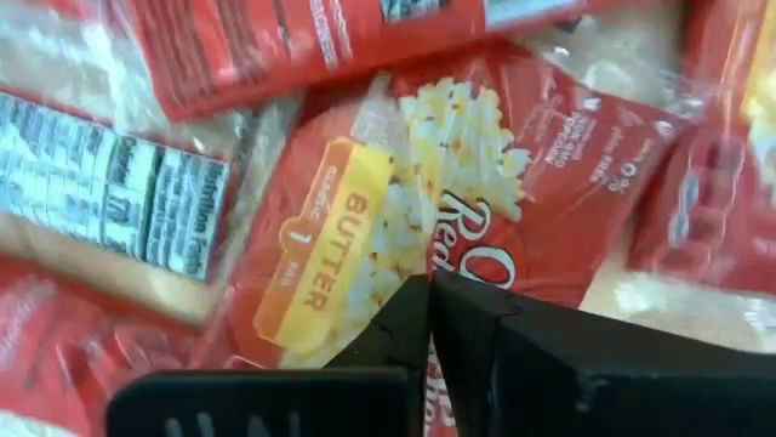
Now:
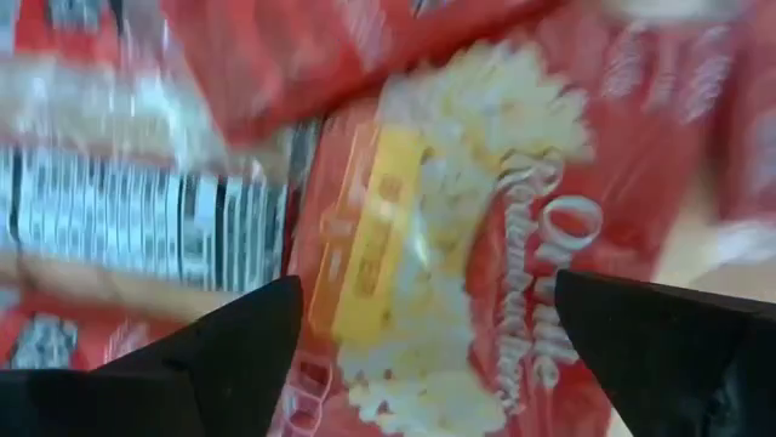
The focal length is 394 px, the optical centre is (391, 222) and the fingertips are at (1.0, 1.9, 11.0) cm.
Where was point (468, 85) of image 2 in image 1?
[434, 116]
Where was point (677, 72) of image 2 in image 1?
[613, 156]
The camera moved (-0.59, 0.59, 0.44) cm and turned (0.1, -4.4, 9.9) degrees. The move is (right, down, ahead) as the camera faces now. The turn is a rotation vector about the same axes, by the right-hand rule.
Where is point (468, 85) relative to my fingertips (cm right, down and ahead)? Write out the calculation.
Match in image 1: (434, 116)
Lens distortion: small
With the camera's turn undone = (434, 116) rotated by (-0.1, 4.4, -9.9) degrees = (446, 107)
Shift in x = 446 - 468 = -22 px
Pixels from centre = 446 - 391 = 55 px
Depth = (focal length * move right - pixels from centre * move ahead) / shift = (394 * (-0.59) - 55 * 0.44) / (-22) = (-232.46 - 24.2) / (-22) = -256.66 / (-22) = 11.7 cm
Right of the camera = (x - centre x) * depth / focal length = (468 - 391) * 11.7 / 394 = 2.3 cm
Down from the camera = (y - centre y) * depth / focal length = (85 - 222) * 11.7 / 394 = -4.1 cm
Offset = (right, down, depth) - fingertips = (2.3, -4.1, 11.7) - (1.0, 1.9, 11.0) = (1.3, -6.0, 0.7) cm
Between the fingers? no
